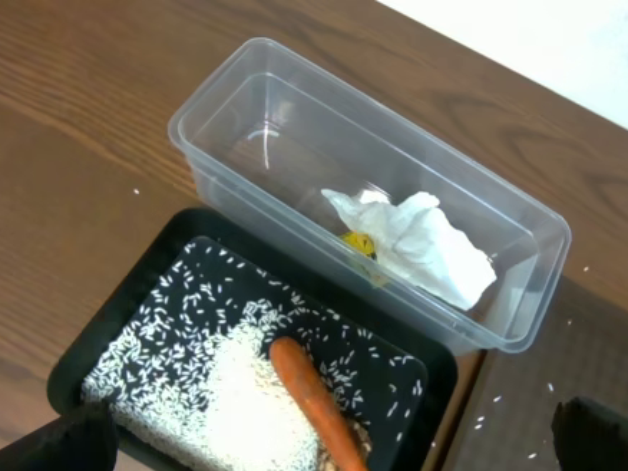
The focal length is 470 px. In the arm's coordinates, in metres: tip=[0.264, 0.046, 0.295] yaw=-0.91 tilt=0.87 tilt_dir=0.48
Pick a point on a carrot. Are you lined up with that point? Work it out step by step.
Carrot: at (297, 374)
Spot straight below the gripper: (255, 442)
Error right in the picture ≈ 0.027 m
Error up in the picture ≈ 0.050 m
Picture right, in the arm's axes = (cos(yaw), sin(yaw)) = (cos(-0.91), sin(-0.91)) = (0.614, -0.790)
Picture up, in the arm's axes = (-sin(yaw), cos(yaw)) = (0.790, 0.614)
Move = error right · picture right + error up · picture up = 0.027 · (0.614, -0.790) + 0.050 · (0.790, 0.614) = (0.056, 0.009) m
Goal = tip + move = (0.264, 0.046) + (0.056, 0.009) = (0.320, 0.055) m
Distance to move = √(0.056² + 0.009²) = 0.057 m
Lined up (within 0.02 m)? 0.057 ≥ 0.02, so no
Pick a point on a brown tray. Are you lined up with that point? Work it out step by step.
Brown tray: at (600, 358)
Spot straight below the gripper: (255, 442)
Error right in the picture ≈ 0.327 m
Error up in the picture ≈ 0.079 m
Picture right, in the arm's axes = (cos(yaw), sin(yaw)) = (cos(-0.91), sin(-0.91)) = (0.614, -0.790)
Picture up, in the arm's axes = (-sin(yaw), cos(yaw)) = (0.790, 0.614)
Move = error right · picture right + error up · picture up = 0.327 · (0.614, -0.790) + 0.079 · (0.790, 0.614) = (0.263, -0.210) m
Goal = tip + move = (0.264, 0.046) + (0.263, -0.210) = (0.527, -0.164) m
Distance to move = √(0.263² + (-0.210)²) = 0.337 m
Lined up (within 0.02 m)? 0.337 ≥ 0.02, so no
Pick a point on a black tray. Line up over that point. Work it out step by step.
Black tray: at (195, 223)
Spot straight below the gripper: (255, 442)
Error right in the picture ≈ -0.065 m
Error up in the picture ≈ 0.176 m
Picture right, in the arm's axes = (cos(yaw), sin(yaw)) = (cos(-0.91), sin(-0.91)) = (0.614, -0.790)
Picture up, in the arm's axes = (-sin(yaw), cos(yaw)) = (0.790, 0.614)
Move = error right · picture right + error up · picture up = -0.065 · (0.614, -0.790) + 0.176 · (0.790, 0.614) = (0.099, 0.159) m
Goal = tip + move = (0.264, 0.046) + (0.099, 0.159) = (0.363, 0.205) m
Distance to move = √(0.099² + 0.159²) = 0.187 m
Lined up to begin with (within 0.02 m)? 0.187 ≥ 0.02, so no
